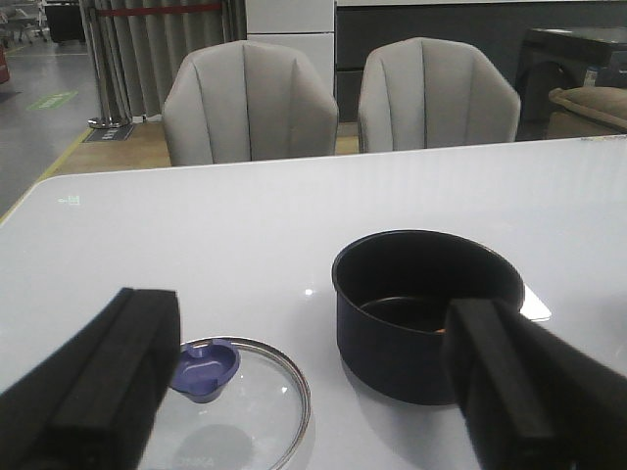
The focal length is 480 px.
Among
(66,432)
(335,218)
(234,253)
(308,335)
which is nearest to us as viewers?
(66,432)

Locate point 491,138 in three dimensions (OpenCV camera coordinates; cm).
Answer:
(52.3, -22.1, 142.7)

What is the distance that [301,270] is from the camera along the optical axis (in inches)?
23.81

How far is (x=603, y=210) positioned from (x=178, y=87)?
1.032m

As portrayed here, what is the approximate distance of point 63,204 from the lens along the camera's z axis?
783 mm

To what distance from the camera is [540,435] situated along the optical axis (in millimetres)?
74

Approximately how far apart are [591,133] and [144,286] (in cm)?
169.3

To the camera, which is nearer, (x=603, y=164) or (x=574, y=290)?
(x=574, y=290)

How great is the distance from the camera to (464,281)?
0.491 metres

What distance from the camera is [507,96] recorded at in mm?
1382

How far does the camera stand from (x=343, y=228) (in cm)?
70.7

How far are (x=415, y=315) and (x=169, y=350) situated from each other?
448mm

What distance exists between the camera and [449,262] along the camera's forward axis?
49.7 cm

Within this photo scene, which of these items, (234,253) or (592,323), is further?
(234,253)

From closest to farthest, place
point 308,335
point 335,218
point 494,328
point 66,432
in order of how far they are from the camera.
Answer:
1. point 66,432
2. point 494,328
3. point 308,335
4. point 335,218

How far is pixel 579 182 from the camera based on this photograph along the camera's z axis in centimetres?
84.9

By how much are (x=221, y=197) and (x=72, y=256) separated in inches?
9.79

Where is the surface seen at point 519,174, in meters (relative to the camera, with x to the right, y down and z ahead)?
(0.375, -0.070, 0.884)

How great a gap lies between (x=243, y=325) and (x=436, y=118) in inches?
44.63

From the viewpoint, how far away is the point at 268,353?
1.528 ft

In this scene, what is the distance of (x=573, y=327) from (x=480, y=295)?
11.2cm

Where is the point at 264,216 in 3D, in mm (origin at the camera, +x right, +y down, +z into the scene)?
(-78, 6, 742)
